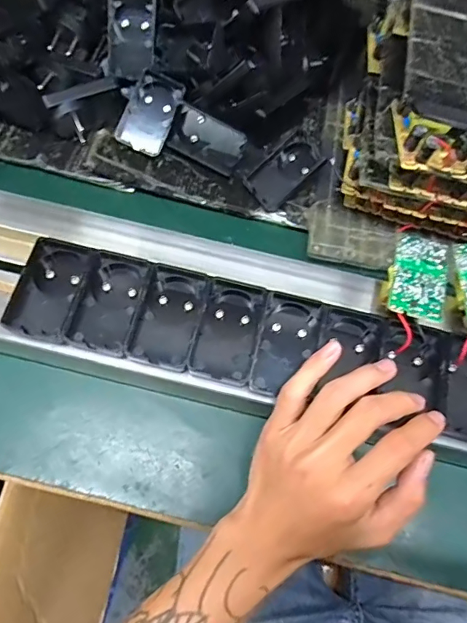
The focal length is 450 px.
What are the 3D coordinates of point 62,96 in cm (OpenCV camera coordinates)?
(-15.3, -19.3, 40.3)

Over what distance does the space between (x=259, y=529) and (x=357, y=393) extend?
109 millimetres

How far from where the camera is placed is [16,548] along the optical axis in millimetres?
366

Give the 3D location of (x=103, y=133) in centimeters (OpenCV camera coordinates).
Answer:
(-12.5, -17.1, 43.1)

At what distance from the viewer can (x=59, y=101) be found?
15.88 inches

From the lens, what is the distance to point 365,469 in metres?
0.25

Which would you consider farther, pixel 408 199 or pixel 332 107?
pixel 332 107

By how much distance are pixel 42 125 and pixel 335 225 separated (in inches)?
11.78

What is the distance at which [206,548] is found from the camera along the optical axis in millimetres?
301

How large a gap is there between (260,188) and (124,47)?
0.19 metres

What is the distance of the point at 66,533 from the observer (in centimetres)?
41.4

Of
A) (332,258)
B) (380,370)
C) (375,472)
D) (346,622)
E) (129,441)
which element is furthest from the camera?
(346,622)

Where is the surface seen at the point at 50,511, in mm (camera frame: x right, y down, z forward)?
(-161, 176, 395)

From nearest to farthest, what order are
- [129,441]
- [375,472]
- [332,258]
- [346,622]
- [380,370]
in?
[375,472], [380,370], [129,441], [332,258], [346,622]

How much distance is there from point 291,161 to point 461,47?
0.16 m

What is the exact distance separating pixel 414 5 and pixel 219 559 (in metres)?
0.43

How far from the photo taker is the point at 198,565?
29.6 cm

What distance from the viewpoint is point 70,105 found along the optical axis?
0.41 metres

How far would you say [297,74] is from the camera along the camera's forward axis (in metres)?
0.45

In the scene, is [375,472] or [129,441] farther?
[129,441]

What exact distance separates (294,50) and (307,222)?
18.0 centimetres

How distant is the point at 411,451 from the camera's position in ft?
0.84

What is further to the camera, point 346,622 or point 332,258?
point 346,622
